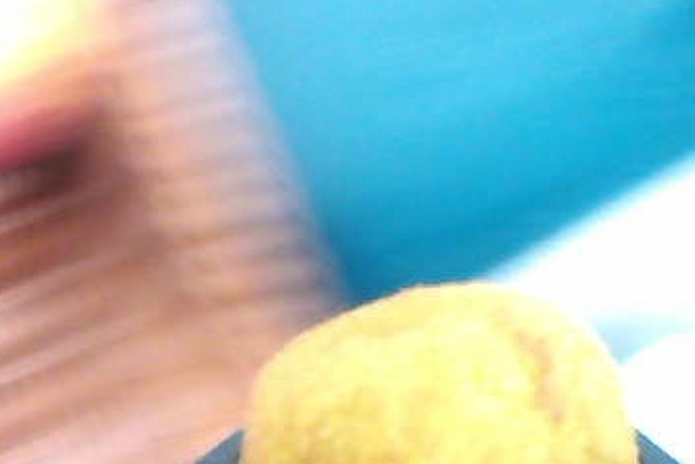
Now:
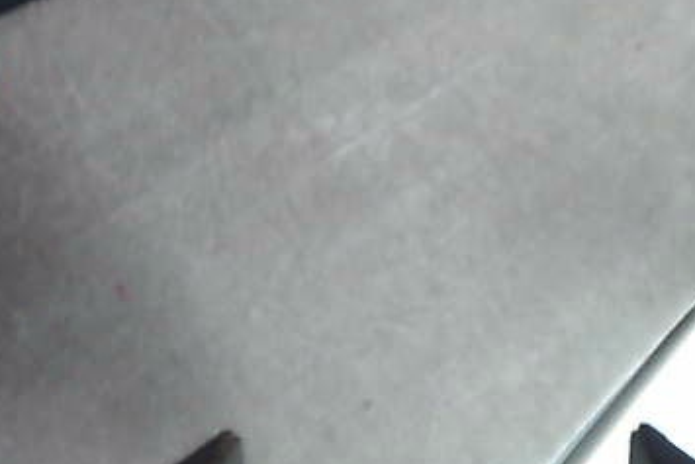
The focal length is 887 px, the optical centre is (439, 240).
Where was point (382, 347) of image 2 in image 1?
out of view
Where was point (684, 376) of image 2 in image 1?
out of view
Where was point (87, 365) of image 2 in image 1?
out of view
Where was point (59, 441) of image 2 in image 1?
out of view
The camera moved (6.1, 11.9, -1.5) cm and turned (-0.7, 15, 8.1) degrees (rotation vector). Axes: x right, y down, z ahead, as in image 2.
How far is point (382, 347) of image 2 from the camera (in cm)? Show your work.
Same point in image 1: out of view, so can't triangulate
Depth ≈ 32.6 cm
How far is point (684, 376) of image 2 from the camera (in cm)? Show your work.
Same point in image 1: out of view, so can't triangulate
Depth ≈ 38.1 cm
